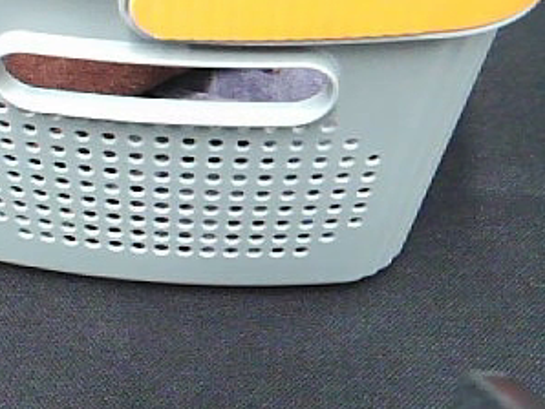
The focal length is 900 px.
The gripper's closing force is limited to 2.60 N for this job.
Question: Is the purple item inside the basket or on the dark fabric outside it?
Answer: Inside the basket

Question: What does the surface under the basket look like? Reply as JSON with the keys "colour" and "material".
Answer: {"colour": "dark grey", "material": "woven fabric"}

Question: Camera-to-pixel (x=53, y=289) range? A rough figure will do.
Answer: 41 cm

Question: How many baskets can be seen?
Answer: One

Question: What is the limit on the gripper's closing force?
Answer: 2.60 N

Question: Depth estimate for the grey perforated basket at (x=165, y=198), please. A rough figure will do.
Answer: 37 cm

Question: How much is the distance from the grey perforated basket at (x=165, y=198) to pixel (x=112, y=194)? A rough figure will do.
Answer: 2 cm

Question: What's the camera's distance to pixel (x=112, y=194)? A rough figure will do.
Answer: 37 cm

